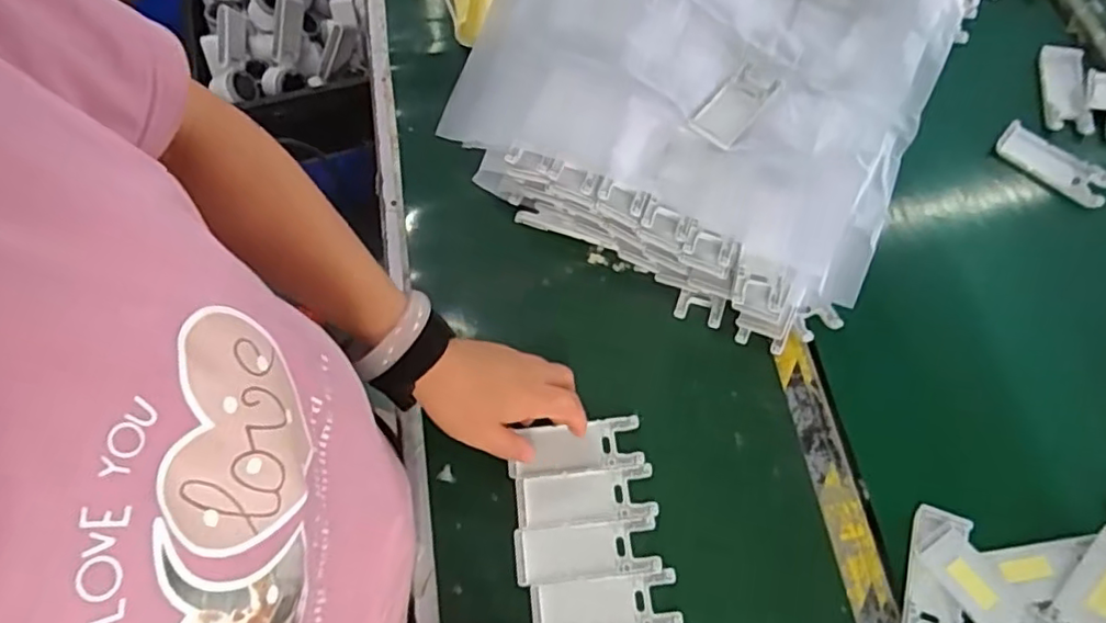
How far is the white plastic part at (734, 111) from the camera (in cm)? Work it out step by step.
Endpoints: (765, 70), (704, 138)
True span: about 7.8 cm
Span in pixels = sqrt((765 - 704)^2 + (138 - 70)^2) = 91 px
Focal length: about 670 px
Distance from the camera = focal length * true span / span in pixels = 670 * 7.8 / 91 = 57.4 cm
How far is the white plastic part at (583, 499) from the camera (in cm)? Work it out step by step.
Endpoints: (516, 491), (651, 475)
True span: about 10.4 cm
Span in pixels = sqrt((651 - 516)^2 + (491 - 475)^2) = 136 px
Distance from the camera = focal length * true span / span in pixels = 670 * 10.4 / 136 = 51.2 cm
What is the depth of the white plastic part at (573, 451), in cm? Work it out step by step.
Endpoints: (516, 432), (638, 416)
True span: about 9.8 cm
Span in pixels = sqrt((638 - 516)^2 + (432 - 416)^2) = 123 px
Distance from the camera = focal length * true span / span in pixels = 670 * 9.8 / 123 = 53.4 cm
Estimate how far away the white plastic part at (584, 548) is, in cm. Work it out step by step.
Endpoints: (514, 540), (654, 527)
True span: about 10.5 cm
Span in pixels = sqrt((654 - 514)^2 + (540 - 527)^2) = 141 px
Distance from the camera = focal length * true span / span in pixels = 670 * 10.5 / 141 = 49.9 cm
